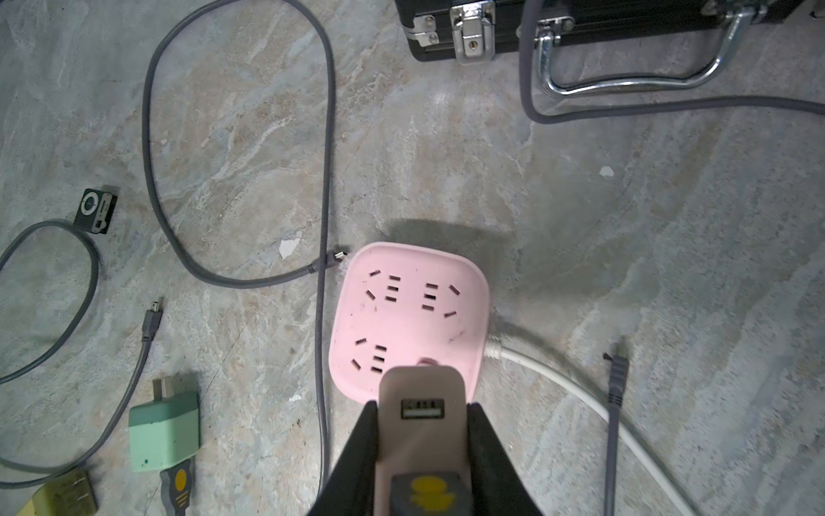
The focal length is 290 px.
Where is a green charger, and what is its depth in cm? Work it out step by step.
Pixel: (164, 427)
Endpoints: (162, 378), (166, 469)
Size in pixels = sqrt((166 - 162)**2 + (469 - 378)**2) = 91 px
Physical size ~ 7.0 cm
Depth = focal length * physical size / size in pixels = 290 * 7.0 / 91 = 22.3 cm
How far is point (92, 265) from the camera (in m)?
0.292
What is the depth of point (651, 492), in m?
0.169
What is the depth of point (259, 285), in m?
0.247
